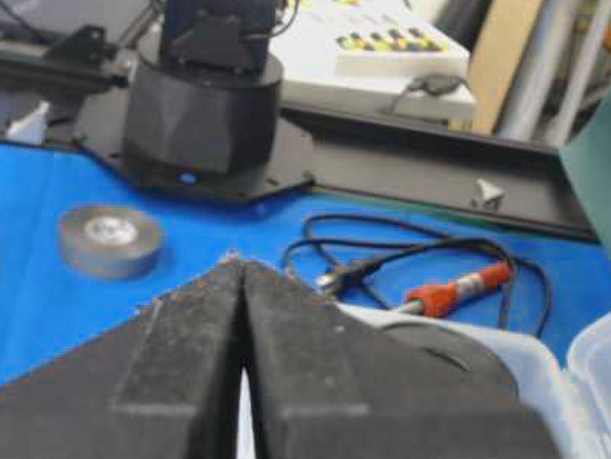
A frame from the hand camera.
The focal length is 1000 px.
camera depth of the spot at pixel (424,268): 0.761 m
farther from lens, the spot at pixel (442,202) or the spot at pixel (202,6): The spot at pixel (442,202)
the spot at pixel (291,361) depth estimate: 0.105 m
